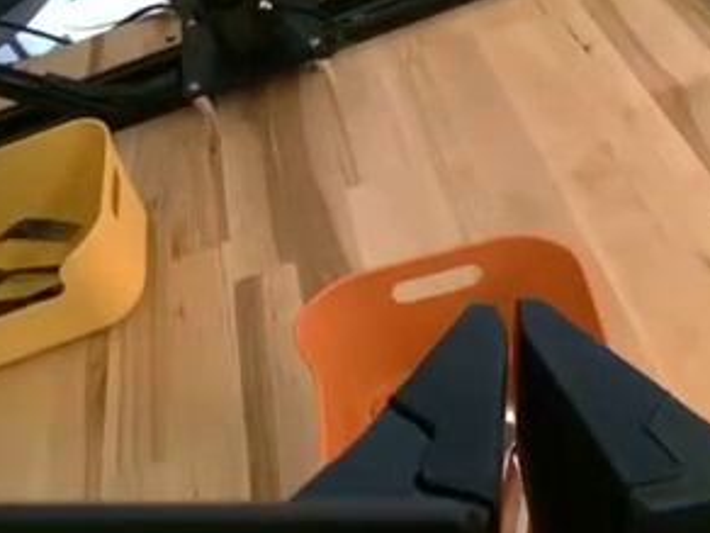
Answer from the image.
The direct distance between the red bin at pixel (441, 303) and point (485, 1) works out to 0.36 m.
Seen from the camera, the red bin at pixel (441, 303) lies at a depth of 0.41 m.
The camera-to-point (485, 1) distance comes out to 0.66 m.
